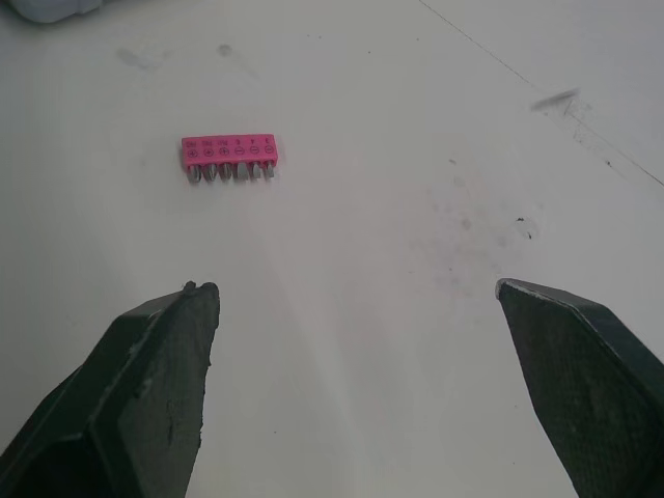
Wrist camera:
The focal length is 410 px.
### What's the camera's distance to the bit holder at (230,155)? I need it in cm. Number only.
20.6

### What is the depth value of the surface at (142,46)? I need it in cm. Number only.
22.5

### At what distance from the camera does the surface at (203,361) appear? I need it in cm. Number only.
9.0

### Of the surface at (346,273) and the surface at (620,168), which has the smaller depth?
surface at (346,273)

### camera to the surface at (232,168) distance pls
I need it in cm. Number only.
21.1

### How far is the surface at (508,218) from me, looking through this camera? I need it in cm. Number only.
25.8

### What distance is the surface at (533,88) from the camera at? I need it in cm. Number only.
31.7

### what's the real distance the bit holder at (230,155) to the surface at (142,46)
I need it in cm. Number only.
8.8

